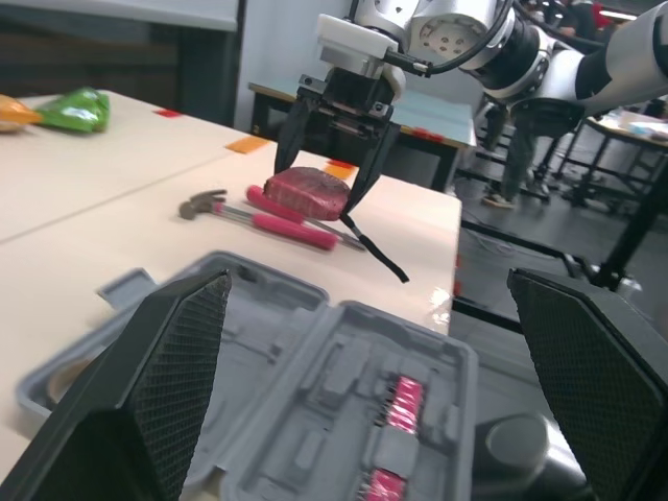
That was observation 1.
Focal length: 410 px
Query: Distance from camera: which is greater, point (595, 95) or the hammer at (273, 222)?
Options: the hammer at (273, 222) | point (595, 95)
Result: the hammer at (273, 222)
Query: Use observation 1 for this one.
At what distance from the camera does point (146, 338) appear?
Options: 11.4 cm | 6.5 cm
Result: 6.5 cm
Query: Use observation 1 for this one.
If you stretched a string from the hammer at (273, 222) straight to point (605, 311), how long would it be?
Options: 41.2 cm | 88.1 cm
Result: 41.2 cm
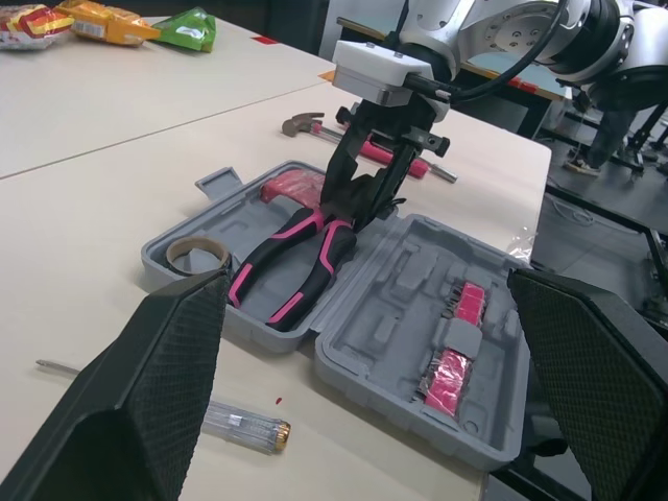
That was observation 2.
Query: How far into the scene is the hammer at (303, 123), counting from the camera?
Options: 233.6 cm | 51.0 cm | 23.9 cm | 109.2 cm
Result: 51.0 cm
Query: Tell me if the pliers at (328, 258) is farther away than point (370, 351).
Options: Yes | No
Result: Yes
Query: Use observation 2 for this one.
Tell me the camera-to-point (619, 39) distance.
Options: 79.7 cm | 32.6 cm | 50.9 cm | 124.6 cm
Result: 32.6 cm
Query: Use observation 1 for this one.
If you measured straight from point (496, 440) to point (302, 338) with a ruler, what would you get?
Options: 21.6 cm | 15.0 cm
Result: 21.6 cm
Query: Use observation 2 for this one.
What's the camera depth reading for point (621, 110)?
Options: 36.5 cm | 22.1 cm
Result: 36.5 cm
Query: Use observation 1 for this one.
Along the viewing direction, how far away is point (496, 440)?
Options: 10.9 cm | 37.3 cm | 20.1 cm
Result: 37.3 cm
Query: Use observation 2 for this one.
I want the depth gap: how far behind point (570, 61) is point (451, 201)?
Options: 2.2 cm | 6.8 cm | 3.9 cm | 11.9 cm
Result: 11.9 cm
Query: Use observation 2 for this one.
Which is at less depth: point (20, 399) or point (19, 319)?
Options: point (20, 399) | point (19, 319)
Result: point (20, 399)
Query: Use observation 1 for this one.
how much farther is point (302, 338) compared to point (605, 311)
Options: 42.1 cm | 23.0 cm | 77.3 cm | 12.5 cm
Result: 23.0 cm
